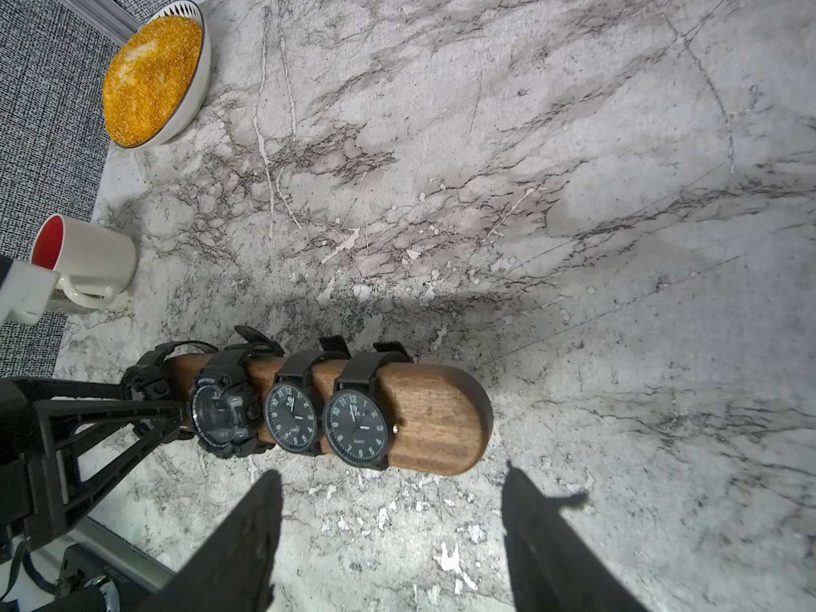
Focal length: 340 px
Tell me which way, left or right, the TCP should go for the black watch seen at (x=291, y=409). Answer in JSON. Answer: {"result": "left"}
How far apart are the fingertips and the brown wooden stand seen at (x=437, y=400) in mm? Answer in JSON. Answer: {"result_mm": 80}
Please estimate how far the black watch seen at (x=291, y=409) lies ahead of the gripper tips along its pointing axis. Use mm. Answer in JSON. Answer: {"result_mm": 91}
